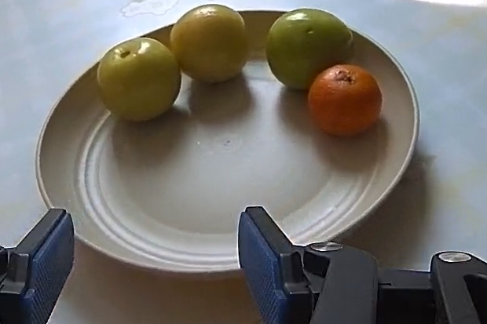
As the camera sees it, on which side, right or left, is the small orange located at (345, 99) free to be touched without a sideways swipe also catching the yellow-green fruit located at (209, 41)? Right
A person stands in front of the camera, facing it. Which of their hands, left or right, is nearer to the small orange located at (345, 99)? Left
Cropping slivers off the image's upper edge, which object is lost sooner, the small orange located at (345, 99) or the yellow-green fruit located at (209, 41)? The yellow-green fruit
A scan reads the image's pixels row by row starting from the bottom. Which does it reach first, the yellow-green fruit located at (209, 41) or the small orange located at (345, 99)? The small orange
